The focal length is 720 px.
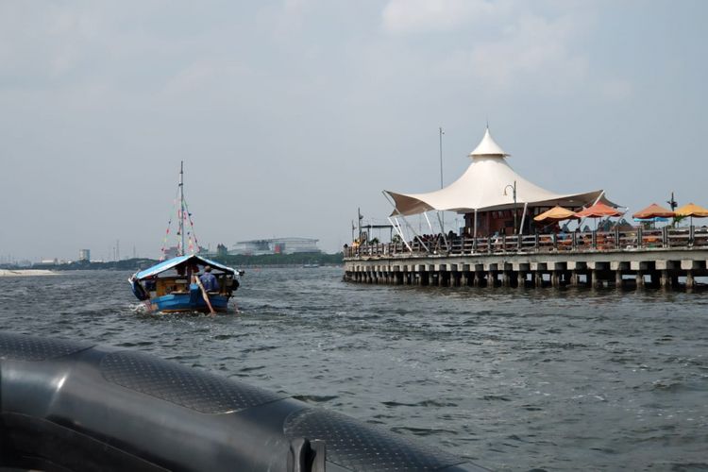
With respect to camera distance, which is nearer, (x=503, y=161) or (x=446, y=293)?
(x=446, y=293)

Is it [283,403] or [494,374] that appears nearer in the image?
[283,403]

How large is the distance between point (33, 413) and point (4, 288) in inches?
2559

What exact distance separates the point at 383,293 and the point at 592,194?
14243 millimetres

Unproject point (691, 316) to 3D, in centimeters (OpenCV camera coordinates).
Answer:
(914, 219, 1952)

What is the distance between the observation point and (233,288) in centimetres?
2739

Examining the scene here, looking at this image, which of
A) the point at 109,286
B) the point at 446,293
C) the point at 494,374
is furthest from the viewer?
the point at 109,286

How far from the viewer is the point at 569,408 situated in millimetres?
9055

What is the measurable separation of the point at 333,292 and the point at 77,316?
18130 millimetres

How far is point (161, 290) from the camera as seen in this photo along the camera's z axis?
26719 millimetres

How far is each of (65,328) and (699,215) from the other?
2774 cm

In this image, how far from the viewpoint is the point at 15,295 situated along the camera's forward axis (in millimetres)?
44344

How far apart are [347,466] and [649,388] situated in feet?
27.1

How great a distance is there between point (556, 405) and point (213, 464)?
677cm

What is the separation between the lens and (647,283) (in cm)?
3481

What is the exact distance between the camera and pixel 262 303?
31.0 m

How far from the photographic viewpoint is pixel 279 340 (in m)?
16.9

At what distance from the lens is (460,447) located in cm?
746

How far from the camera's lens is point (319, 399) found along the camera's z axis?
32.1 ft

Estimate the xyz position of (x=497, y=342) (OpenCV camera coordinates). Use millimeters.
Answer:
(3101, 2288, 15523)

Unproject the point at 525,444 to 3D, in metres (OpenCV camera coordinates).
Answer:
(1.80, 2.19, 7.57)

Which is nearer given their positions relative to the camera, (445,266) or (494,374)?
(494,374)

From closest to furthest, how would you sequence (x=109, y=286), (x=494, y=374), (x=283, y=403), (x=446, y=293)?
1. (x=283, y=403)
2. (x=494, y=374)
3. (x=446, y=293)
4. (x=109, y=286)
